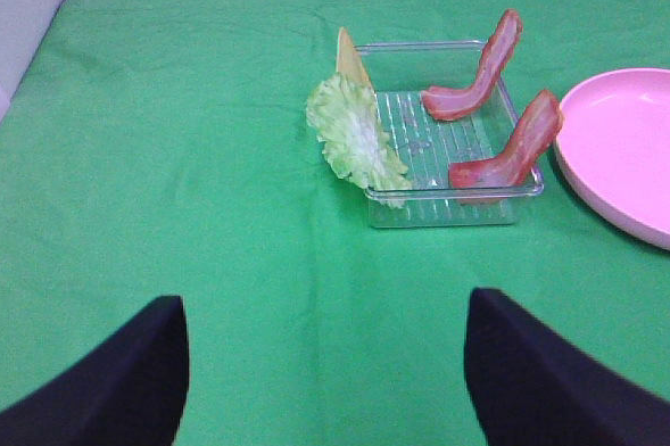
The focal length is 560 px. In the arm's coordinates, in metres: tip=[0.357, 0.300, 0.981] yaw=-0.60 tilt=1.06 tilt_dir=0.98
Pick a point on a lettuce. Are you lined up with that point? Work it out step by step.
Lettuce: pixel (360, 154)
Going straight down, the gripper lands: below the picture
Gap right in the picture: about 0.031 m
Gap up in the picture: about 0.238 m
Picture right, in the arm's axes = (cos(yaw), sin(yaw)) = (cos(-0.60), sin(-0.60)) = (0.825, -0.565)
Picture up, in the arm's axes = (-sin(yaw), cos(yaw)) = (0.565, 0.825)
Move = gap right * picture right + gap up * picture up = 0.031 * (0.825, -0.565) + 0.238 * (0.565, 0.825) = (0.160, 0.179) m
Target = tip + move = (0.357, 0.300) + (0.160, 0.179) = (0.517, 0.479) m
Distance to move = sqrt(0.160^2 + 0.179^2) = 0.240 m
Lined up (within 0.02 m)? 0.240 >= 0.02, so no
